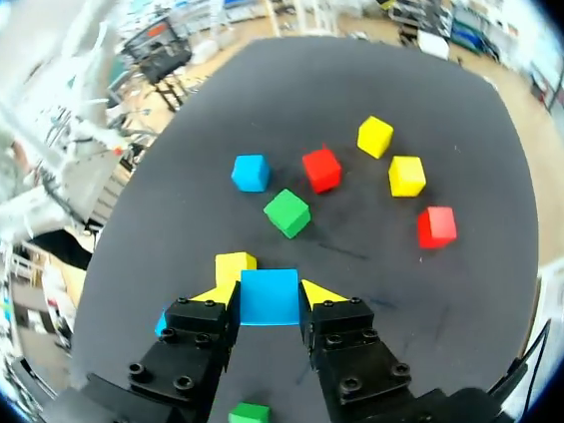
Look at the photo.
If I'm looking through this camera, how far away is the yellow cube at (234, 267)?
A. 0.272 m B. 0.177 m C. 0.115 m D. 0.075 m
B
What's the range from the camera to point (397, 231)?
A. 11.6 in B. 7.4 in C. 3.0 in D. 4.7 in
B
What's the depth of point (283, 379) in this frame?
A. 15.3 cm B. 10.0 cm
A
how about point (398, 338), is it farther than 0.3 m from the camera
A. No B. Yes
A
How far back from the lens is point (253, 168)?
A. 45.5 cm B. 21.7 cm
B
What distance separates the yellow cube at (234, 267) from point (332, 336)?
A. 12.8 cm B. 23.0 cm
A
